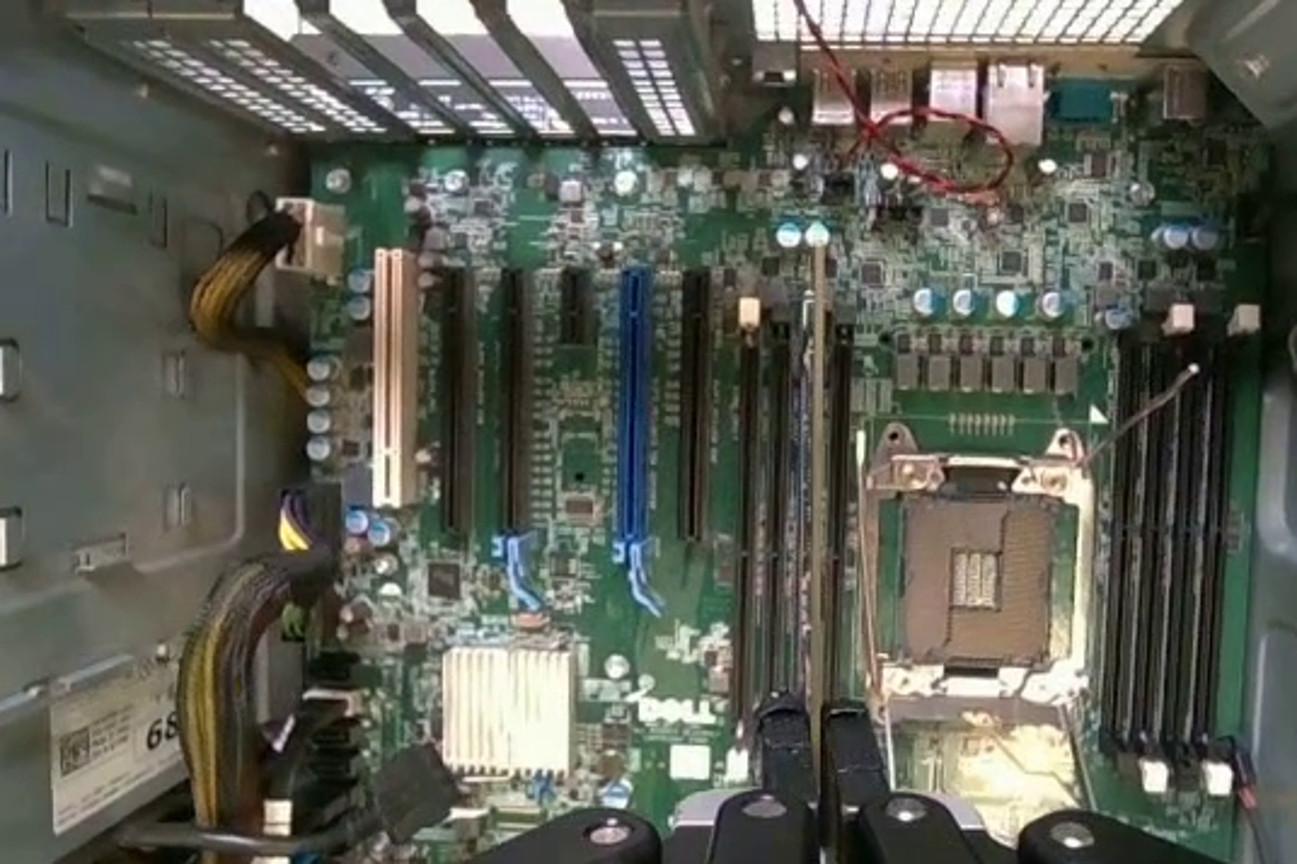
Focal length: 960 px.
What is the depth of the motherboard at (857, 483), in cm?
32.6
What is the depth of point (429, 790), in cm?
28.8
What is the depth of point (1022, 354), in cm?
31.4
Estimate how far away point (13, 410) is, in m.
0.216
